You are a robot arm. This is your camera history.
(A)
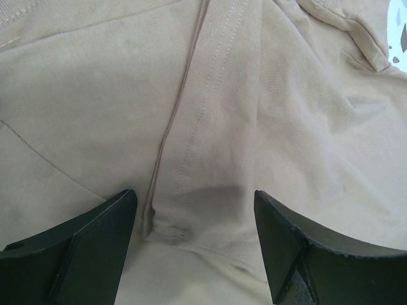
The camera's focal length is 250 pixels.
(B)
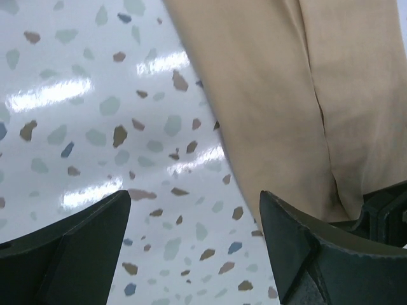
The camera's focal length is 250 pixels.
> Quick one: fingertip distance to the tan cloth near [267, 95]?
Approximately 5.8 inches
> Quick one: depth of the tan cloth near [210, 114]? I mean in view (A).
Approximately 6.5 inches
